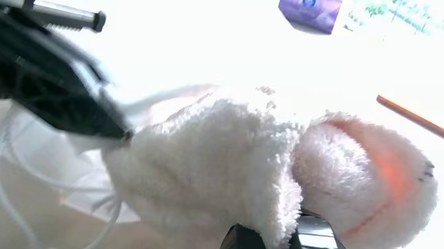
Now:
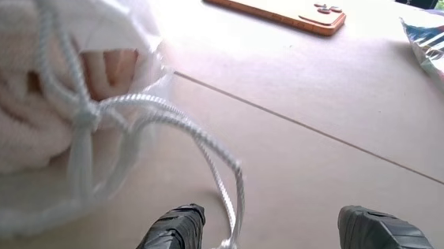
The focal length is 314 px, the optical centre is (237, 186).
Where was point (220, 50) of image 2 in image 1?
hidden
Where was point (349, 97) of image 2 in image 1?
out of view
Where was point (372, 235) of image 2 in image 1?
on the gripper
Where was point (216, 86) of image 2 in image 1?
hidden
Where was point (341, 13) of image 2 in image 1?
out of view
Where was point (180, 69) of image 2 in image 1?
hidden
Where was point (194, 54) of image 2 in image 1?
hidden
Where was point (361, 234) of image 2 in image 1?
on the gripper
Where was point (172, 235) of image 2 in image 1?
on the gripper
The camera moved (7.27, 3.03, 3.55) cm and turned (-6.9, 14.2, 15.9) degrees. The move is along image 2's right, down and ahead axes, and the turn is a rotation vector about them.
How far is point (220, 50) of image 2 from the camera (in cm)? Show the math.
Same point in image 1: hidden, so can't triangulate
Depth by eye ≈ 31.9 cm
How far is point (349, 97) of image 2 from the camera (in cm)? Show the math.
Same point in image 1: out of view, so can't triangulate
Depth by eye ≈ 28.3 cm
